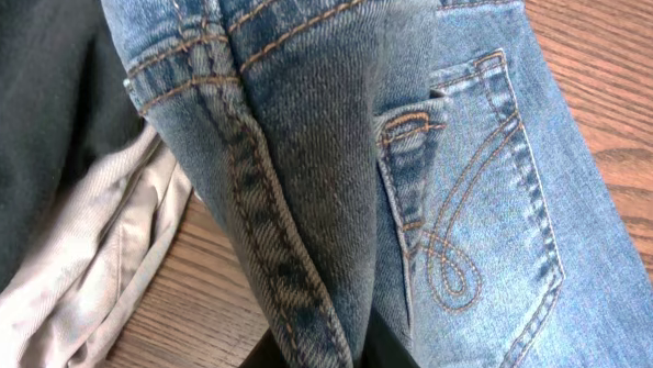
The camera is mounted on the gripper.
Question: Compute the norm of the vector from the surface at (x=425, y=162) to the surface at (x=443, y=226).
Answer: ~35 mm

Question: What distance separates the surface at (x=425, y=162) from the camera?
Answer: ~174 mm

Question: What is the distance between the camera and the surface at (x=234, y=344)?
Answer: ~196 mm

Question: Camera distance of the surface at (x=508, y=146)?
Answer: ~180 mm

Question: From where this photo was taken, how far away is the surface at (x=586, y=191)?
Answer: ~183 mm

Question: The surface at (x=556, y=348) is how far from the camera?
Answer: ~185 mm

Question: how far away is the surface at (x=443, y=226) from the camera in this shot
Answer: ~179 mm

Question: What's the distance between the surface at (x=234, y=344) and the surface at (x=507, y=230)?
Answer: ~159 mm

